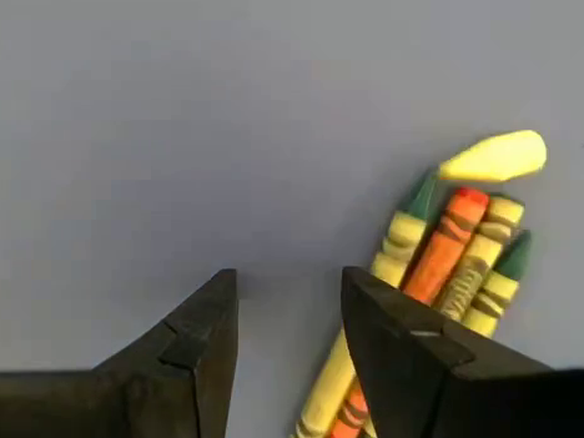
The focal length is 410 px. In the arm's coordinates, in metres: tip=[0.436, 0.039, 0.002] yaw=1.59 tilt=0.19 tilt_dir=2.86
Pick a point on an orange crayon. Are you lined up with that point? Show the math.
Orange crayon: pixel (355, 413)
Going straight down, the gripper lands at: (286, 284)
Offset right in the image ≈ 0.021 m
Offset up in the image ≈ -0.039 m
Image right, in the arm's axes = (cos(yaw), sin(yaw)) = (cos(1.59), sin(1.59)) = (-0.019, 1.000)
Image up, in the arm's axes = (-sin(yaw), cos(yaw)) = (-1.000, -0.019)
Move = offset right × image right + offset up × image up = 0.021 × (-0.019, 1.000) + (-0.039) × (-1.000, -0.019) = (0.039, 0.022) m
Goal = tip + move = (0.436, 0.039) + (0.039, 0.022) = (0.475, 0.061) m
Length of the move = √(0.039² + 0.022²) = 0.045 m
Lined up (within 0.02 m)? 0.045 ≥ 0.02, so no
